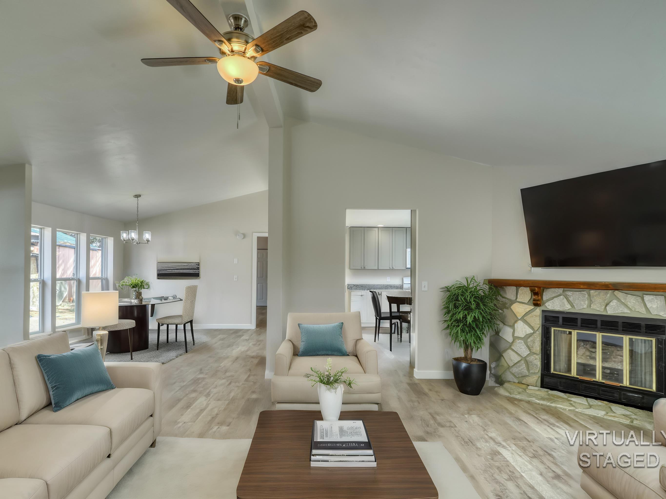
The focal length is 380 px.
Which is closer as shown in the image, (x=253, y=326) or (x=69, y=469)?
(x=69, y=469)

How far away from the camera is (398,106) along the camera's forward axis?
3.65m

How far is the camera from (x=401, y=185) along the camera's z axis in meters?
4.79

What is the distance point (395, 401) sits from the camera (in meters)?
3.80

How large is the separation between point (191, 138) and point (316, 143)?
1489 mm

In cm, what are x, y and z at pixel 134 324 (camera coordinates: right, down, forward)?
(-288, 108, 549)

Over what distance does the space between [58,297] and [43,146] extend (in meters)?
3.28

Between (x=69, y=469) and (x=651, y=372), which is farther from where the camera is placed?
(x=651, y=372)

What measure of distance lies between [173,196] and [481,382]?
5611 millimetres

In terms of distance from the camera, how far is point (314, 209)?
4793 mm

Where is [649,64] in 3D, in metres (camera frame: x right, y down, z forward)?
(1.84, -1.08, 2.29)

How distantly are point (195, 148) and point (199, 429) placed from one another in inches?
129

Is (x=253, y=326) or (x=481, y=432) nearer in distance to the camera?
(x=481, y=432)

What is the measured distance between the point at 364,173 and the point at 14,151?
3735 mm

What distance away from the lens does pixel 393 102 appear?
11.8 ft

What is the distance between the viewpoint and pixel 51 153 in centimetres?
395

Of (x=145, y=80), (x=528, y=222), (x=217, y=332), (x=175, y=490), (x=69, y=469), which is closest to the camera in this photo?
(x=69, y=469)

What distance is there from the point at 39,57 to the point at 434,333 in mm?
4507

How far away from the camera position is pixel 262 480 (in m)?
1.73

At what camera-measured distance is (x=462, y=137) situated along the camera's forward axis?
4.05 m

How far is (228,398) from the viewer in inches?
148

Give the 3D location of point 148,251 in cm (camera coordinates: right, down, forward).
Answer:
(-380, 4, 782)

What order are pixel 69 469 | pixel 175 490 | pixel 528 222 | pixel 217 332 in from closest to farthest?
pixel 69 469 < pixel 175 490 < pixel 528 222 < pixel 217 332
